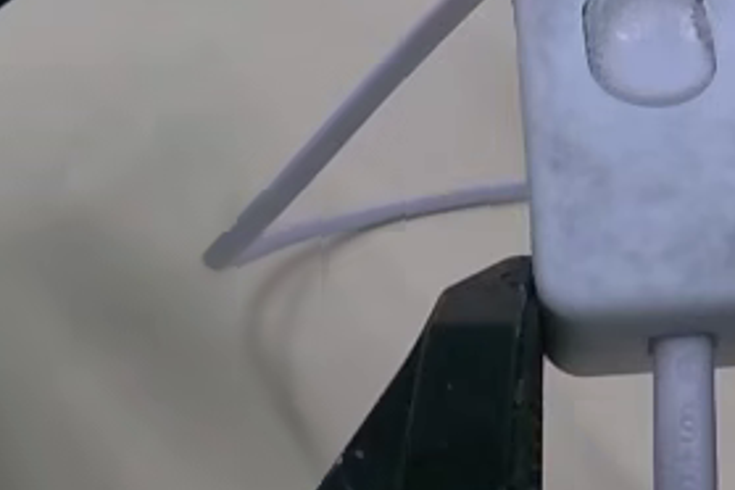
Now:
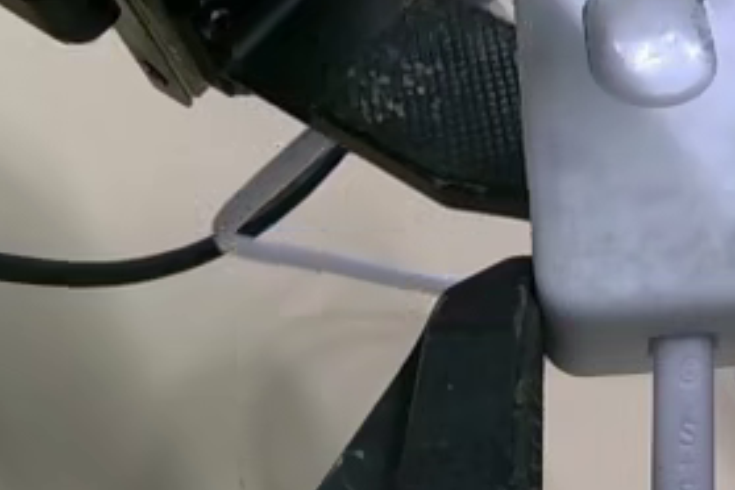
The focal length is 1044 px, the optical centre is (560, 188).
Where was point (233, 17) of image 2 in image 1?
moved
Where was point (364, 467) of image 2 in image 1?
on the gripper
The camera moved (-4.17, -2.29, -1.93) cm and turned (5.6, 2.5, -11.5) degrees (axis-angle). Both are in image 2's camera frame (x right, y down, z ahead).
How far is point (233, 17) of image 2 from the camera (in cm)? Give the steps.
In image 1: it moved, so can't triangulate
Depth by eye ~ 15.3 cm
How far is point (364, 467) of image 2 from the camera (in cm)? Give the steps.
In image 1: it moves with the camera, so can't triangulate
Depth by eye ~ 6.8 cm
